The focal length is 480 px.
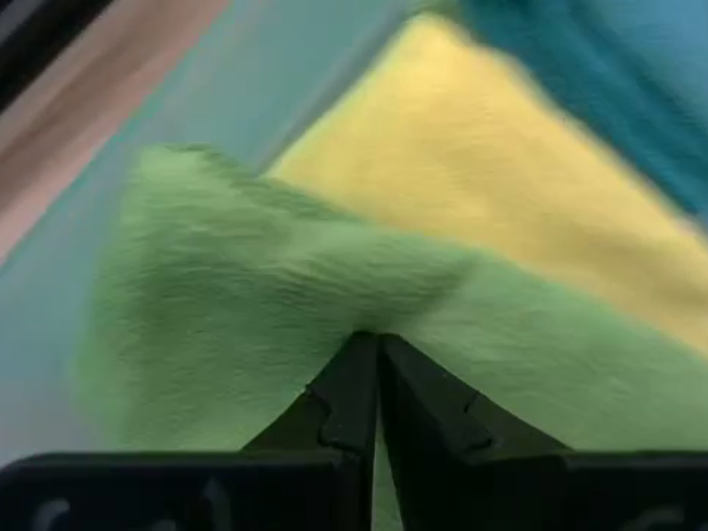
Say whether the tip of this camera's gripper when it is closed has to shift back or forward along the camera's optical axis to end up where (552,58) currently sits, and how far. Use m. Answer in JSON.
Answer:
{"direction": "forward", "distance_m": 0.042}

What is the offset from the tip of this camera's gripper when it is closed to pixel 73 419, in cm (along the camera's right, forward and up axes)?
(-9.7, 4.1, -3.0)

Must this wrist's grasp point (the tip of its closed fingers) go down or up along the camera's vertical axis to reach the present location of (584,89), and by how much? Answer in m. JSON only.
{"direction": "up", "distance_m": 0.075}

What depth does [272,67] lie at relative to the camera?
16.2 centimetres

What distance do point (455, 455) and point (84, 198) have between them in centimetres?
14.8

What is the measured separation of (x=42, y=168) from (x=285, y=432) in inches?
5.66

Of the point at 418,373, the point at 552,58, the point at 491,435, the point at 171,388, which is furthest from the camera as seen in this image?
the point at 552,58

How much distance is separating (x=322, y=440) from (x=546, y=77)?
0.138 m

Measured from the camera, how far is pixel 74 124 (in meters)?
0.156

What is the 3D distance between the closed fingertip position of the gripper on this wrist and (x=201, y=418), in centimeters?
4.9

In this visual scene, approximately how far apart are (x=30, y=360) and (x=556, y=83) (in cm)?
19.1

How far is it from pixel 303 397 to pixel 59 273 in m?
0.121

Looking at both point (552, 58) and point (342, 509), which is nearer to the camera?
point (342, 509)

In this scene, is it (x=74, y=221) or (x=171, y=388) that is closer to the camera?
(x=171, y=388)

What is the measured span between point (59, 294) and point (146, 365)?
0.061 metres

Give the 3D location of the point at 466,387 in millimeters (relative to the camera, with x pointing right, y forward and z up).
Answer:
(18, 77, -20)

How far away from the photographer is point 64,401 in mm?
151

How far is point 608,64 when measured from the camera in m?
0.150

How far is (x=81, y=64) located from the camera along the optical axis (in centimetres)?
15.7

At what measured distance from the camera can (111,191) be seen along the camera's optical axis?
0.155 m

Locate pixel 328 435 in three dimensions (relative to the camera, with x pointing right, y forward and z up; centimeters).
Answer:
(-0.3, 6.1, -2.2)

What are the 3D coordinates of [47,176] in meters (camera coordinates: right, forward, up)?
(-0.103, 0.155, 0.030)

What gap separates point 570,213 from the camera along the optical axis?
135 mm

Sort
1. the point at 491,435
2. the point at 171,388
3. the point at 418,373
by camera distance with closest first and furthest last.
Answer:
1. the point at 491,435
2. the point at 418,373
3. the point at 171,388

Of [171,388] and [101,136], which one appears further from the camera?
[101,136]

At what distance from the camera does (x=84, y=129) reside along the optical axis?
15.7 cm

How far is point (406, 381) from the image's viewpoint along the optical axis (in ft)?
0.262
